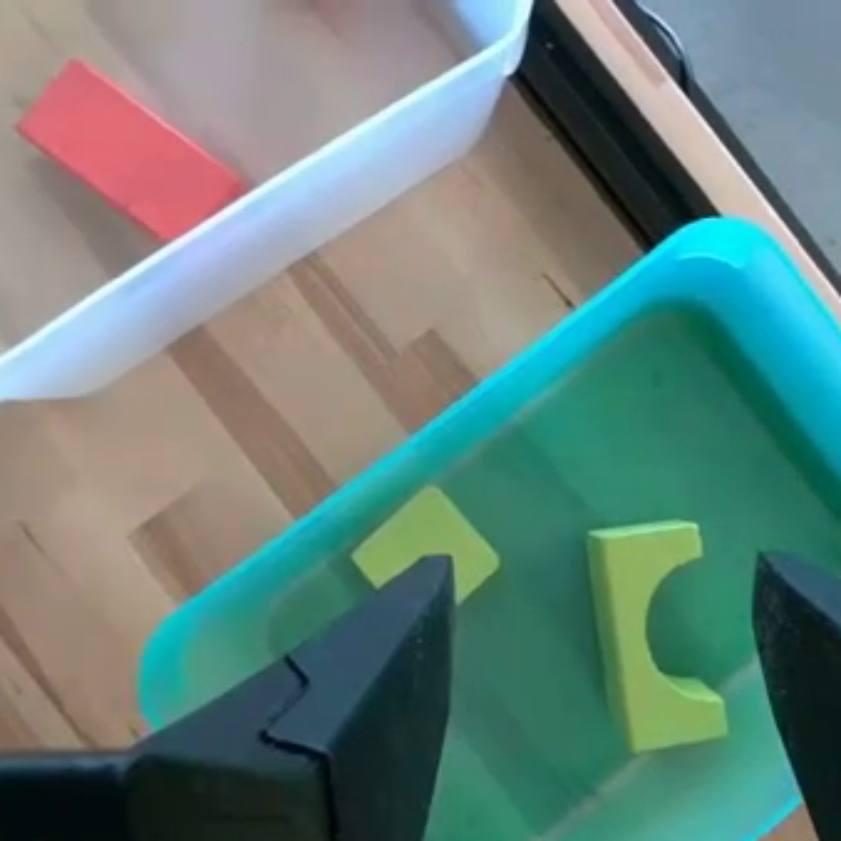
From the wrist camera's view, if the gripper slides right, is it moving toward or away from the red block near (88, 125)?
Away from
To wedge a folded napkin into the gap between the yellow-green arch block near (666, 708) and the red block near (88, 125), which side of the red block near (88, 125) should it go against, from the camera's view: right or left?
Right
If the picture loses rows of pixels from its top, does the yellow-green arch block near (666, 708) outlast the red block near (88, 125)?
Yes
